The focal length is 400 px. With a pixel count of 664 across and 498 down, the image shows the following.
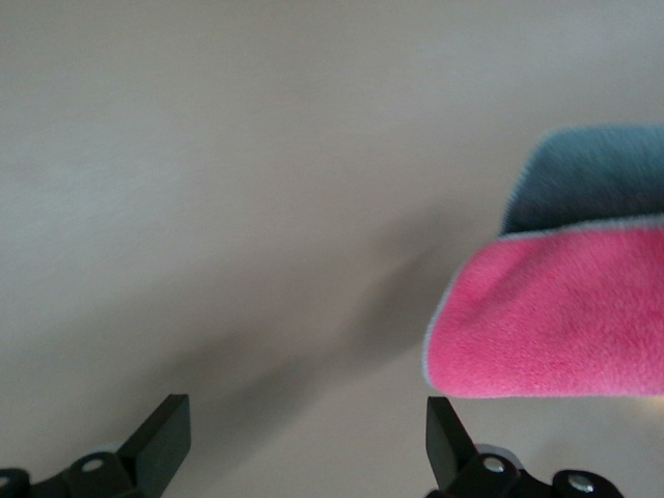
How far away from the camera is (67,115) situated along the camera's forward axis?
0.935 ft

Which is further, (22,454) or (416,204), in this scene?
(416,204)

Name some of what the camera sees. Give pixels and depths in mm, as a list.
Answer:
- towel (560, 311): 215 mm

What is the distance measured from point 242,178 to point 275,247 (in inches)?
2.58

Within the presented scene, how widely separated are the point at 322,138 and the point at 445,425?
0.992ft

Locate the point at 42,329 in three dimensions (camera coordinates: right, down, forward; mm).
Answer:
(-206, 53, 280)

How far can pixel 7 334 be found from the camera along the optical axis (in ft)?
0.892

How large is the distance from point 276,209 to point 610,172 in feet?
0.808

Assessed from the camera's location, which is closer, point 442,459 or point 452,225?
point 442,459

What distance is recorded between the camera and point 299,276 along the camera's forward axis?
36.8 cm

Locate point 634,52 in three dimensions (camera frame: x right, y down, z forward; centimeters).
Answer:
(46.0, -30.9, 61.4)

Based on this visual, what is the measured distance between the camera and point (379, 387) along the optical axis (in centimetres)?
41.0

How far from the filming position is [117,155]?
300 mm

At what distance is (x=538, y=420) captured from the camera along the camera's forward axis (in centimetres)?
52.8

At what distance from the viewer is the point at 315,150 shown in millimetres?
374

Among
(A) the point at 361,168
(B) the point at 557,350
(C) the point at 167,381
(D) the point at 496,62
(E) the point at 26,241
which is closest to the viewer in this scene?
(B) the point at 557,350

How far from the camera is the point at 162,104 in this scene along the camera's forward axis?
313mm

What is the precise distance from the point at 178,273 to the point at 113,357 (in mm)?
78
